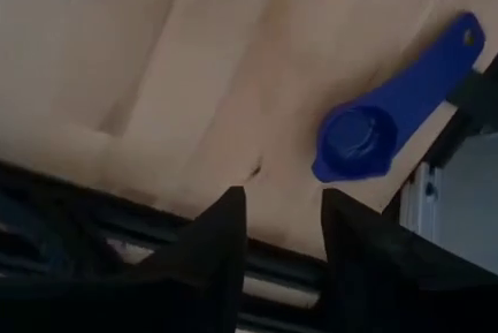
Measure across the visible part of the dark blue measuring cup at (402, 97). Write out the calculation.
Real size ~ 14.0 cm
Opposite edges: (320, 180), (478, 22)
Size in the image = sqrt((478 - 320)**2 + (180 - 22)**2) = 223 px
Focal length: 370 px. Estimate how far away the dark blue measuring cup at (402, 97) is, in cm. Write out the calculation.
Distance from the camera = focal length * real size / size in the image = 370 * 14.0 / 223 = 23.2 cm
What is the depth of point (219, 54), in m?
0.223
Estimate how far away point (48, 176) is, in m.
0.245
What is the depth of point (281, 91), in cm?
23.9
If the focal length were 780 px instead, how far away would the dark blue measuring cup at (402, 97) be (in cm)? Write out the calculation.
Distance from the camera = focal length * real size / size in the image = 780 * 14.0 / 223 = 49.0 cm
